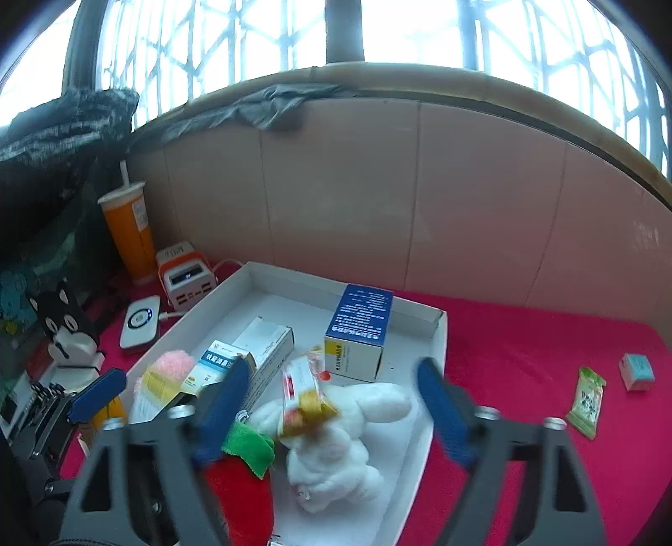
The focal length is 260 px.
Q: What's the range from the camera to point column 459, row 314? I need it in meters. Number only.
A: 0.312
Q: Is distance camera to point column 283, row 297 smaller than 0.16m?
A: No.
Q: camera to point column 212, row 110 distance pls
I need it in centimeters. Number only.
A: 28.4
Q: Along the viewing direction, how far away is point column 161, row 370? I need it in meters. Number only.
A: 0.169
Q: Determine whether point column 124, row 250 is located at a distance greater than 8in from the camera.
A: Yes.
